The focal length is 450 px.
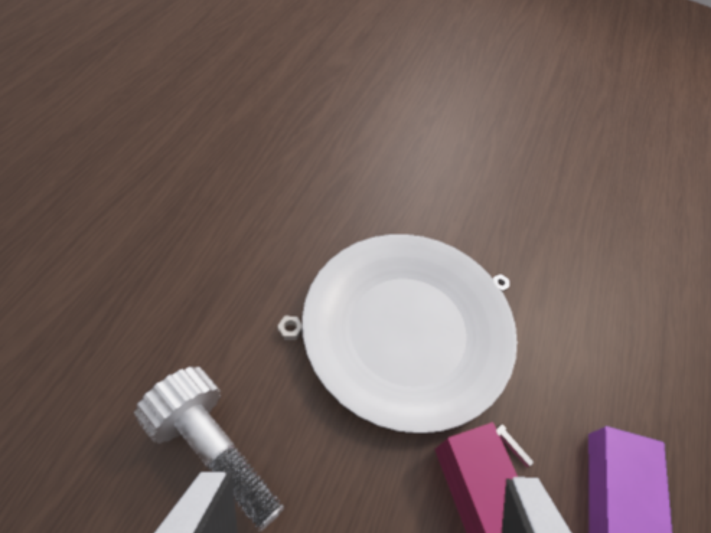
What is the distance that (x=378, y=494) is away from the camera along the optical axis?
11.60 inches

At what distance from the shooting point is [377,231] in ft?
1.366

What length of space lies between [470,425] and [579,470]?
8.5cm

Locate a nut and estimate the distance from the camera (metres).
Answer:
(287, 333), 0.344 metres

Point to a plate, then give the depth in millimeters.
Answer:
(410,333), 358 millimeters

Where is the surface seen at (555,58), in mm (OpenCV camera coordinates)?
(269, -277, 603)

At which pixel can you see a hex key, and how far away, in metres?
(514, 445), 0.314 metres

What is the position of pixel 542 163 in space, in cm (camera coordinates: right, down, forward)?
(20.6, -11.2, 48.9)

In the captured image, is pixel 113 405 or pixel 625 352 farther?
pixel 625 352

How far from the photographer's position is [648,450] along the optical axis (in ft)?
0.992

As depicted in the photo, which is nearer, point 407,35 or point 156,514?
point 156,514

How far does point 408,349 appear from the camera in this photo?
350 mm

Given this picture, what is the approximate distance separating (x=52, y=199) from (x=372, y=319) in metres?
0.290

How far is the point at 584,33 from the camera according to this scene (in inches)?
25.39

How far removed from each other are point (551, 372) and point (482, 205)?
177 millimetres

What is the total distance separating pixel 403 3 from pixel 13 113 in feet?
1.561

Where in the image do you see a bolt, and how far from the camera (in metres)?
(218,453), 0.271 metres

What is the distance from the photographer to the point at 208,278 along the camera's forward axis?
0.374 m

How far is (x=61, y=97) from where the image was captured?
1.539 feet

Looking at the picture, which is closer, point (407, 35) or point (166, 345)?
point (166, 345)

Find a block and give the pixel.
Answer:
(478, 484)

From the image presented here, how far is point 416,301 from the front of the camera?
0.375 metres
